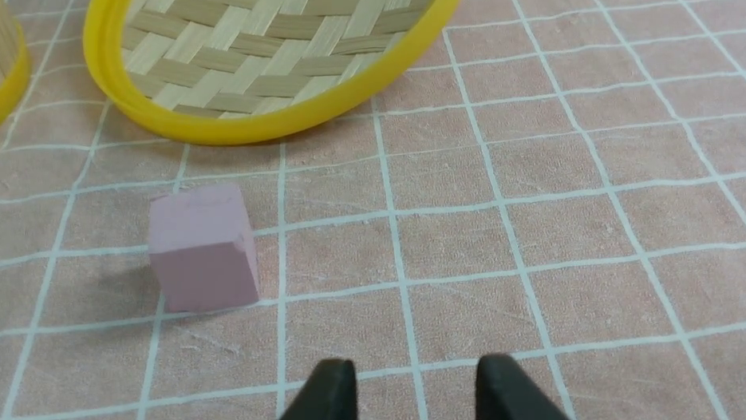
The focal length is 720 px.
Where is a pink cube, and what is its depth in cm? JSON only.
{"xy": [199, 227], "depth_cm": 26.8}
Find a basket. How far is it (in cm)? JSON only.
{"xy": [260, 21], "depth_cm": 42.2}
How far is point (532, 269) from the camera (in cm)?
28.6
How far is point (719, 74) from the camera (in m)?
0.374
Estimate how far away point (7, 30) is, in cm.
40.8
